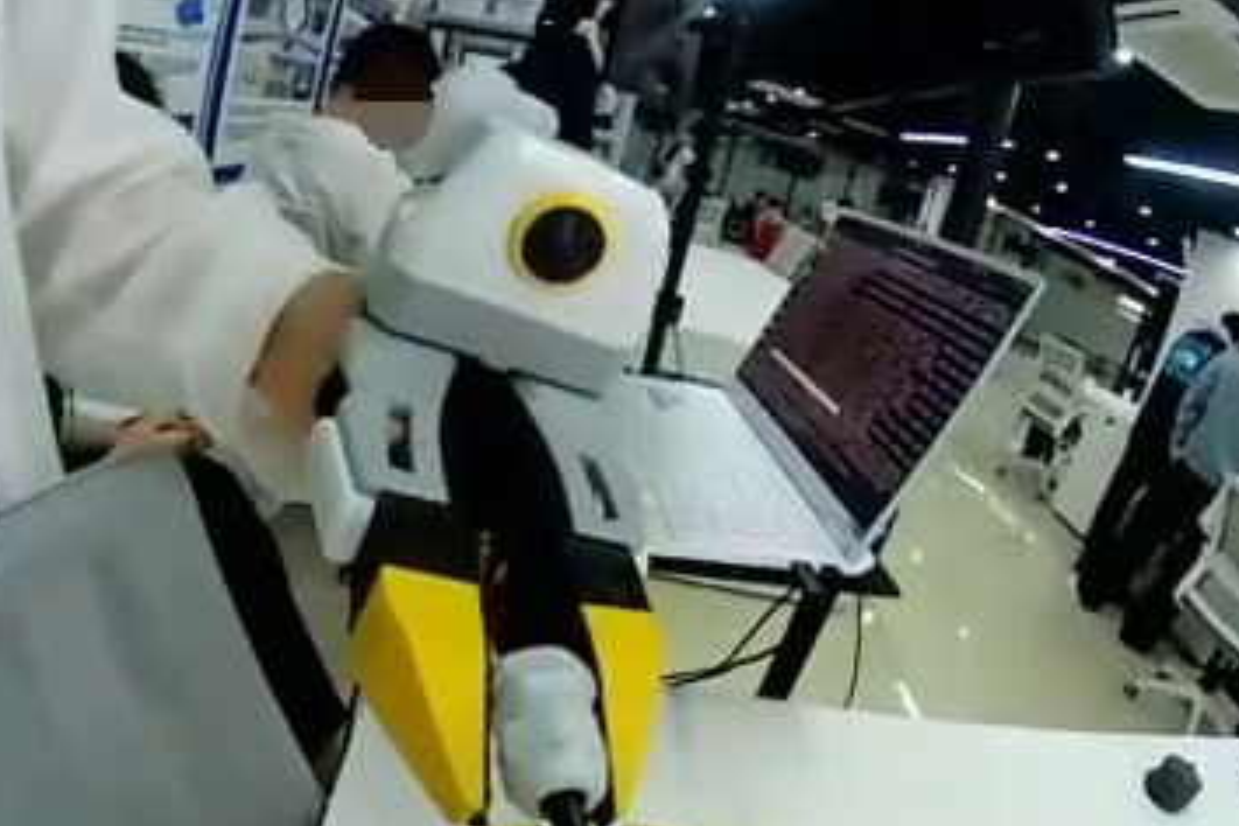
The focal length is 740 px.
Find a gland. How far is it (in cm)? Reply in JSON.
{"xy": [540, 715], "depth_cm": 13.1}
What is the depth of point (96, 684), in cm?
25.4
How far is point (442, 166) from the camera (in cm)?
18.6
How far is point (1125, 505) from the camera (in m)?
2.765
